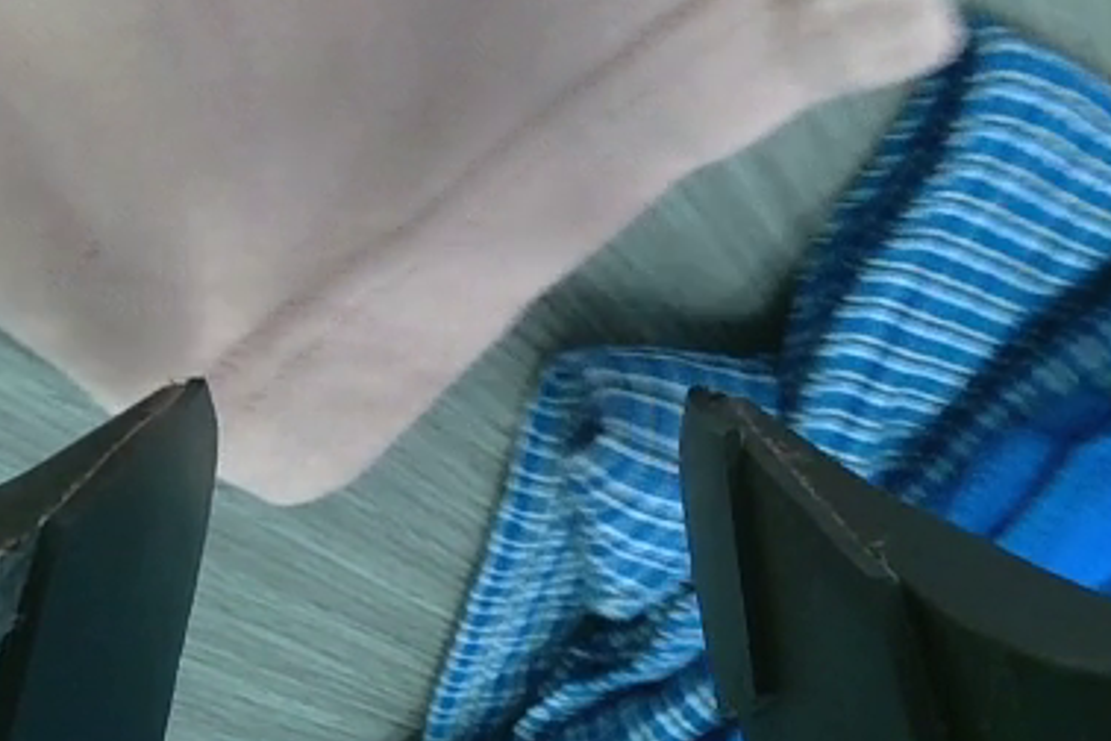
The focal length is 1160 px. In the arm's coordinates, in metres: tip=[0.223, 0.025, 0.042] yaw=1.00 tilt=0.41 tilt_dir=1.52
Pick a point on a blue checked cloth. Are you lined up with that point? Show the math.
Blue checked cloth: at (1038, 242)
Going straight down, the gripper lands at: (379, 271)
Offset right in the picture ≈ 0.118 m
Offset up in the picture ≈ -0.016 m, after correcting for the viewing angle (in raw pixels, the point is above the landing spot)
Picture right, in the arm's axes = (cos(yaw), sin(yaw)) = (cos(1.00), sin(1.00)) = (0.540, 0.841)
Picture up, in the arm's axes = (-sin(yaw), cos(yaw)) = (-0.841, 0.540)
Move = offset right · picture right + offset up · picture up = 0.118 · (0.540, 0.841) + (-0.016) · (-0.841, 0.540) = (0.077, 0.091) m
Goal = tip + move = (0.223, 0.025) + (0.077, 0.091) = (0.300, 0.116) m
Length of the move = √(0.077² + 0.091²) = 0.119 m
Lined up (within 0.02 m)? 0.119 ≥ 0.02, so no
